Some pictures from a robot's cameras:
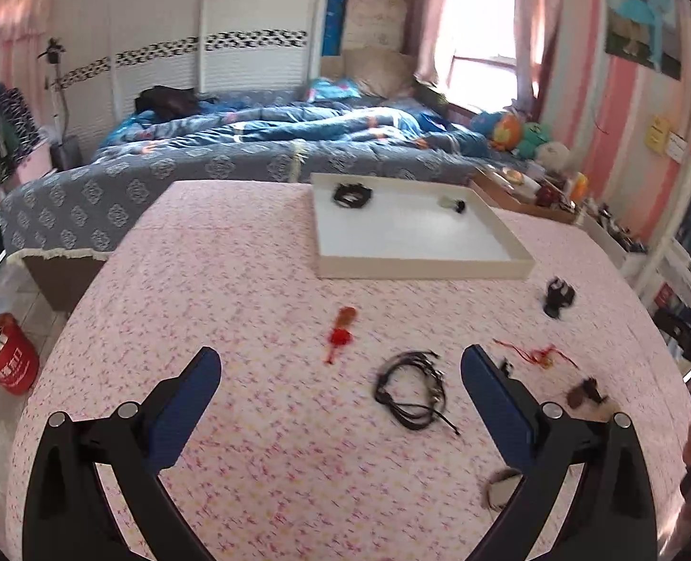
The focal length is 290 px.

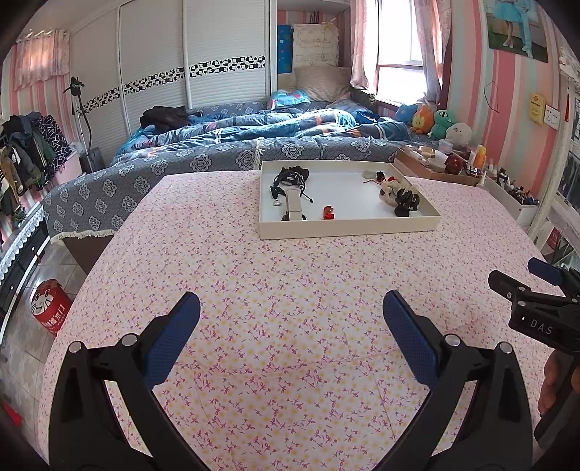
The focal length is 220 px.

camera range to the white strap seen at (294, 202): 35.7cm
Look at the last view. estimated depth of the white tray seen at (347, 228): 33.9cm
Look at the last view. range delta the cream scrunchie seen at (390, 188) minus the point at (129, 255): 11.7cm
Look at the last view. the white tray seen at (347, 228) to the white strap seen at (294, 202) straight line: 9.3cm
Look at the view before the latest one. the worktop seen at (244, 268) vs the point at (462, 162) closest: The worktop seen at (244, 268)
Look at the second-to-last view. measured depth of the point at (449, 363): 27.9cm
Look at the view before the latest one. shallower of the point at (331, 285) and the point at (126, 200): The point at (331, 285)
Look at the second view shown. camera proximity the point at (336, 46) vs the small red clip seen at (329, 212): The small red clip seen at (329, 212)
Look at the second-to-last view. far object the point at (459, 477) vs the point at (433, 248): The point at (433, 248)
